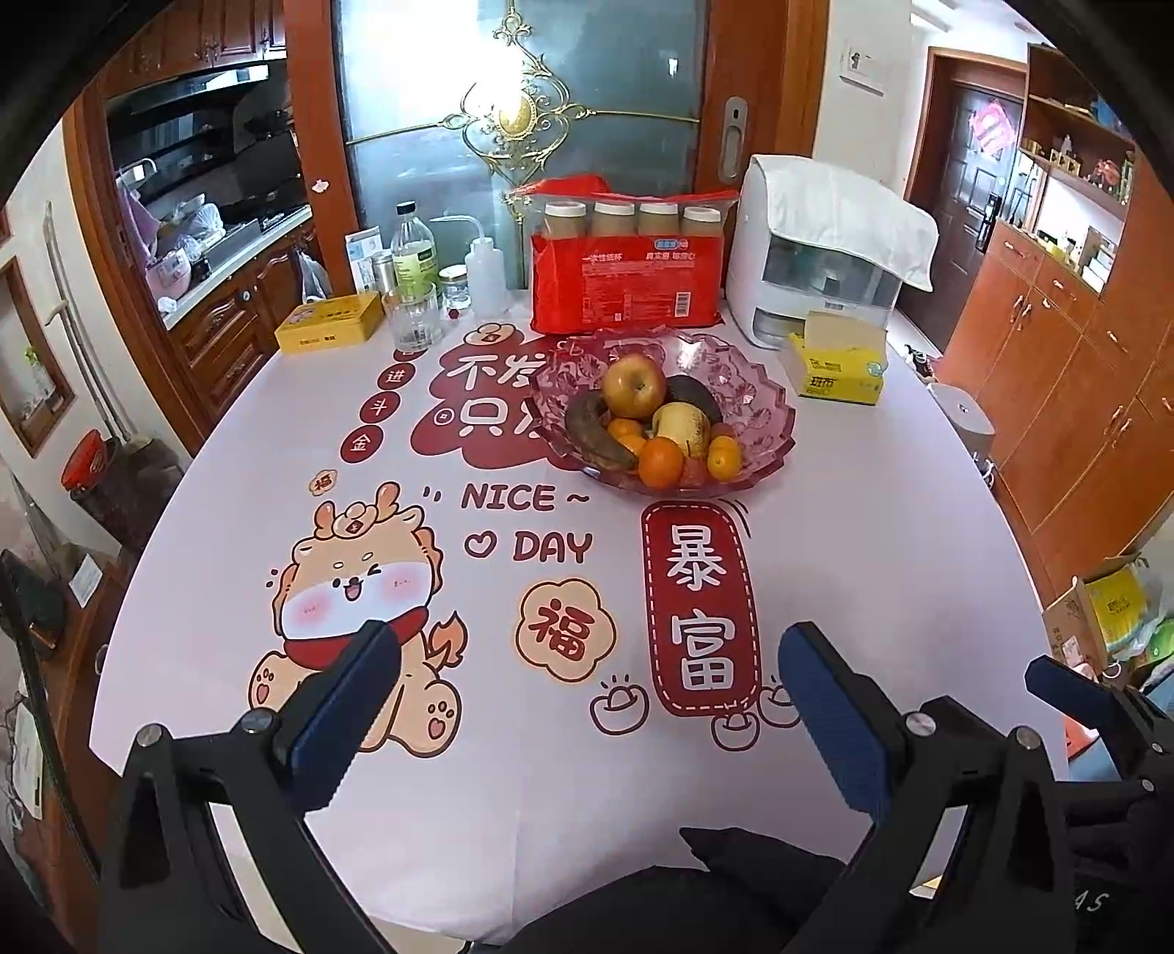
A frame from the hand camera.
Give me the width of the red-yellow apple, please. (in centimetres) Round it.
6
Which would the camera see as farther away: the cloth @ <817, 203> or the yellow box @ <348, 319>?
yellow box
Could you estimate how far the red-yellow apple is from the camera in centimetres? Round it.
43
